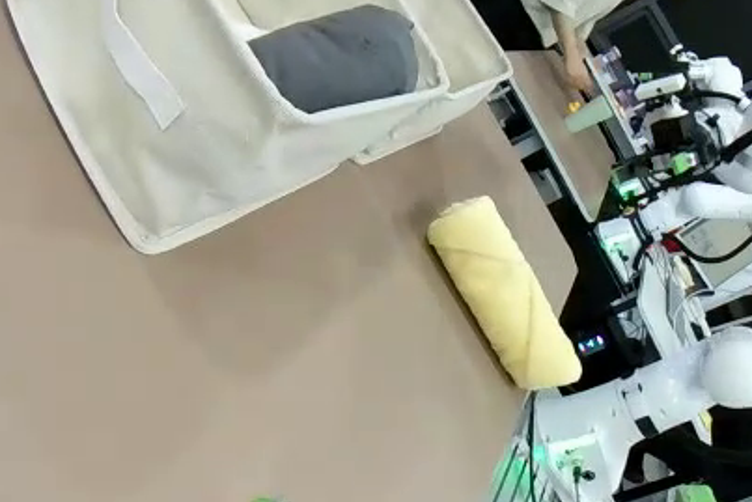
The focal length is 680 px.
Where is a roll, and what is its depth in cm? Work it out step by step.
Pixel: (502, 290)
Opposite edges: (451, 206), (556, 387)
Apparent size = √((556 − 451)² + (387 − 206)²) = 209 px
True size ≈ 22.1 cm
Distance = focal length × true size ÷ apparent size = 680 × 22.1 ÷ 209 = 71.9 cm
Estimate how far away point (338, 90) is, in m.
0.396
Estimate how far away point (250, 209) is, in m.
0.471
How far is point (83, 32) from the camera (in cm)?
31.9
